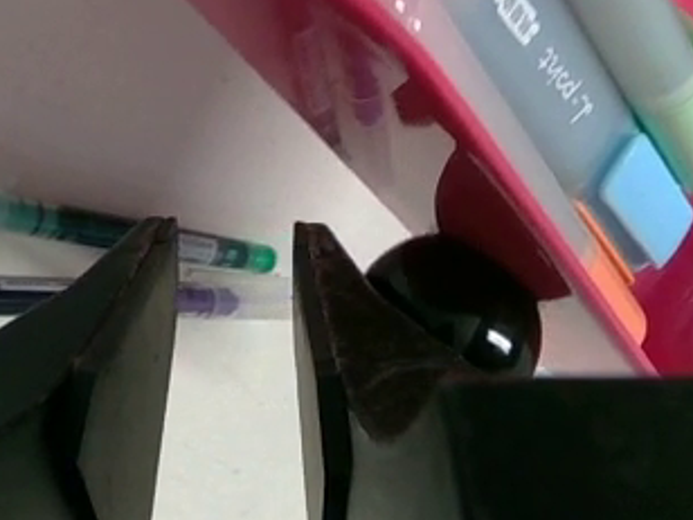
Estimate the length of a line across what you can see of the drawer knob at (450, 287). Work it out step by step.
Physical span ≈ 2.6 cm
Edge pixels: (396, 247), (538, 353)
Apparent span = √((538 − 396)² + (353 − 247)²) = 177 px
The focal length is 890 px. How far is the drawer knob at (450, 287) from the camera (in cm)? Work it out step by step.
Distance from the camera = focal length × physical span ÷ apparent span = 890 × 2.6 ÷ 177 = 13.1 cm
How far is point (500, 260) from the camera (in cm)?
13.5
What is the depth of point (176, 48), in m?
0.252
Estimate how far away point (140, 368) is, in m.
0.114
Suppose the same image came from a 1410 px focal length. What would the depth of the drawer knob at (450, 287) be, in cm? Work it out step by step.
Distance from the camera = focal length × physical span ÷ apparent span = 1410 × 2.6 ÷ 177 = 20.7 cm
